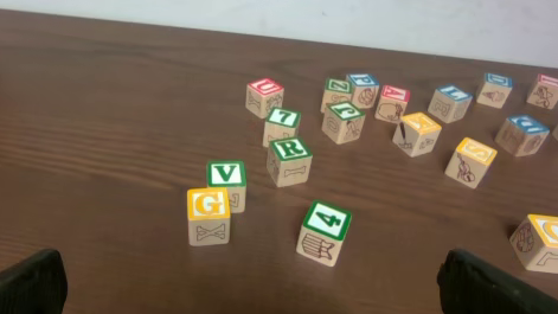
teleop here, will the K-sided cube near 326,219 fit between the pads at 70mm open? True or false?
True.
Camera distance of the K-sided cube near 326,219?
Maybe 273mm.
